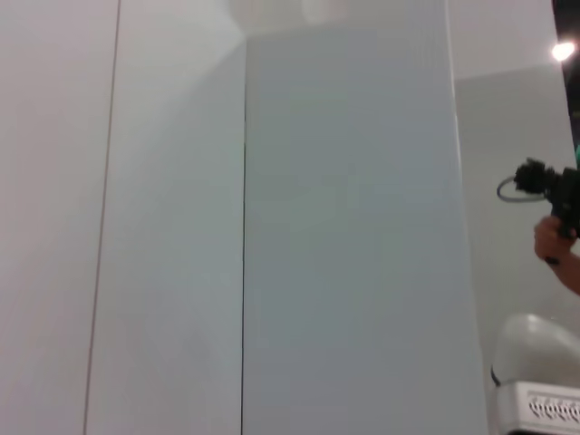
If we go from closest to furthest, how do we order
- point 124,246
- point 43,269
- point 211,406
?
point 43,269 < point 124,246 < point 211,406

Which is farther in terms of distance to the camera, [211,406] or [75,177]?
[211,406]

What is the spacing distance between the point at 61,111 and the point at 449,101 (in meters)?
0.68

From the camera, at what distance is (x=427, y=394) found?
877 millimetres

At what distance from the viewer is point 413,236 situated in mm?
944

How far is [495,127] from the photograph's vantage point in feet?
6.42

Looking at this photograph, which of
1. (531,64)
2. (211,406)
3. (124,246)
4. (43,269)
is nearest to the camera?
(43,269)

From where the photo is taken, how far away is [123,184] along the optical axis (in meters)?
0.67

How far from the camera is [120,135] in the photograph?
670mm

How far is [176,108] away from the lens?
81.2cm

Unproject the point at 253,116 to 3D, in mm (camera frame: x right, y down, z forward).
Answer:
(-59, -200, 1059)

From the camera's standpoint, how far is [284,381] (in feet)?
3.04

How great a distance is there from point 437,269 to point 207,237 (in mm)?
383

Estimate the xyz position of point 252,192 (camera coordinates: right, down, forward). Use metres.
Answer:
(-0.059, -0.052, 1.021)

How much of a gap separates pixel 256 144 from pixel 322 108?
5.57 inches

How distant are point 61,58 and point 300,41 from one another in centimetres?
59.3

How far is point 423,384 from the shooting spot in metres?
0.88

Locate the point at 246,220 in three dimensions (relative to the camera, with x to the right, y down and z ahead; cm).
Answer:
(-7.0, 0.1, 101.2)

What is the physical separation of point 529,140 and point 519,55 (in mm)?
317

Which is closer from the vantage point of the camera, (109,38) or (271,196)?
(109,38)

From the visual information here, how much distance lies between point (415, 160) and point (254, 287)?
0.36 m

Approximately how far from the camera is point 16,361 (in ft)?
1.59

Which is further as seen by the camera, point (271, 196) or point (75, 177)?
point (271, 196)
